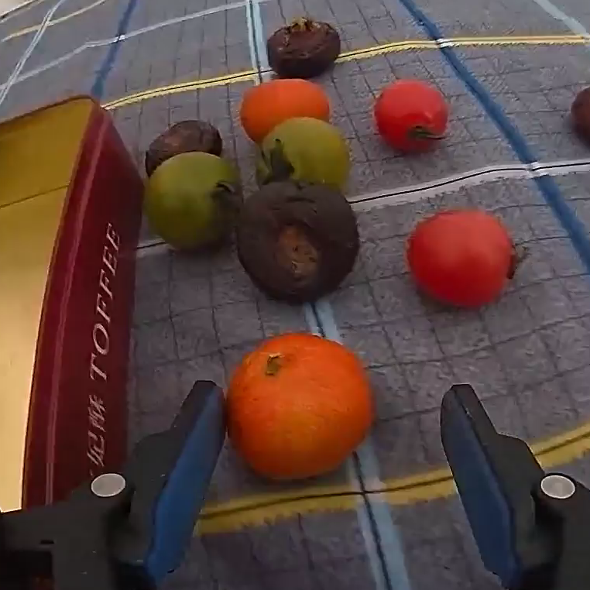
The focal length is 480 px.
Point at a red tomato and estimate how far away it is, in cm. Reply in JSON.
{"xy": [459, 258], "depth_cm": 13.7}
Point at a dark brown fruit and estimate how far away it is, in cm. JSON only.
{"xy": [299, 241], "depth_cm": 14.6}
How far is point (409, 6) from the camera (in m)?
0.28
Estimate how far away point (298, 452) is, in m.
0.11
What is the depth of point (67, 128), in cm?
18.0
